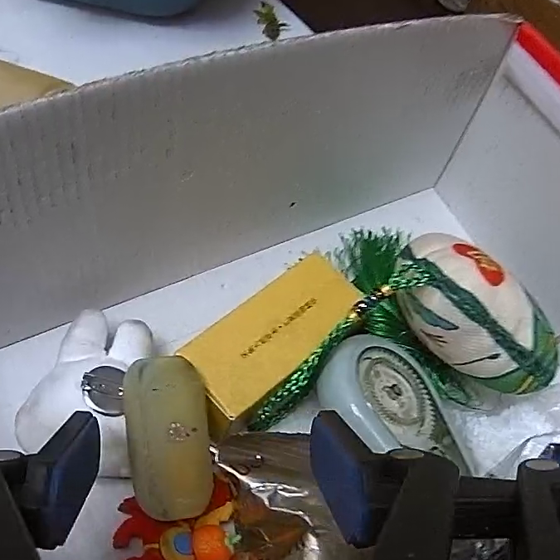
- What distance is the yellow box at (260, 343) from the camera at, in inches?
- 8.3 in
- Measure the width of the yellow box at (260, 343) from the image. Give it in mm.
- 29 mm
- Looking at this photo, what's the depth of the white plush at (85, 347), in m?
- 0.212 m
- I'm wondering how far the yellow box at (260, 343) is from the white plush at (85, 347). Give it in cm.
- 6.0 cm
